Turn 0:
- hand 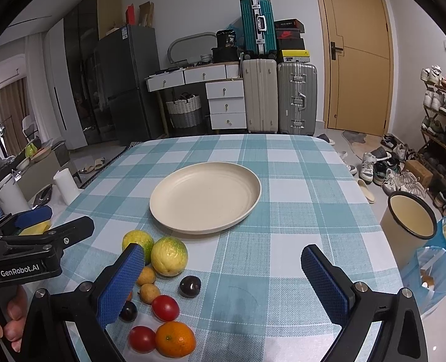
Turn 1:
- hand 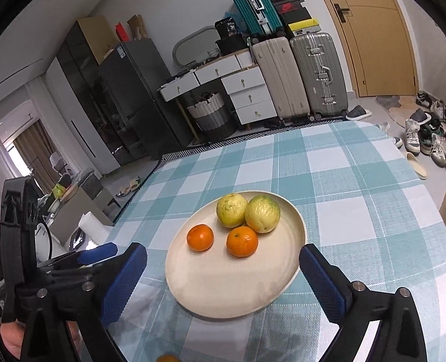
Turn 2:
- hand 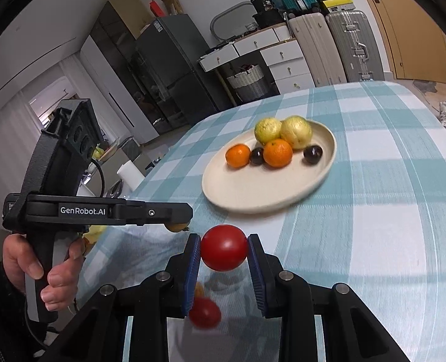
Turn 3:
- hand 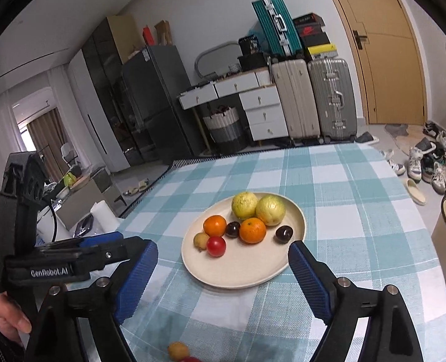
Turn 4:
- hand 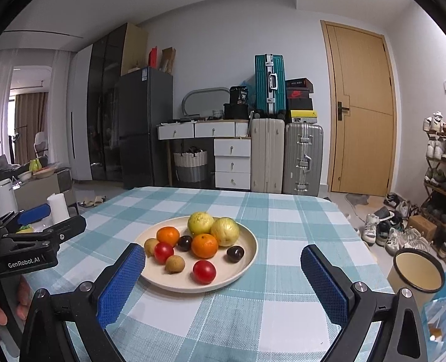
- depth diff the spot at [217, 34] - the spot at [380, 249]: 137 cm
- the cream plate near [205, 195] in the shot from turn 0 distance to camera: 36 cm
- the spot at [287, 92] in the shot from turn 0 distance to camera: 163 cm
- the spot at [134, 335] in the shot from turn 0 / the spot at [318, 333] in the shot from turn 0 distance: 20 cm
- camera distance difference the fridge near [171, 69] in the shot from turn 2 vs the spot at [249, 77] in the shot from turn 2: 38 cm
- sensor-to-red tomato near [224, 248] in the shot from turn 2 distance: 11 cm
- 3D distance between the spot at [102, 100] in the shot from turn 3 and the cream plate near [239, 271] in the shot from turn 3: 368 cm
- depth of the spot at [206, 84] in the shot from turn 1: 207 cm
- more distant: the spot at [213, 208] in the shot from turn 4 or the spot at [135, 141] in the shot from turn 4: The spot at [135, 141] in the shot from turn 4
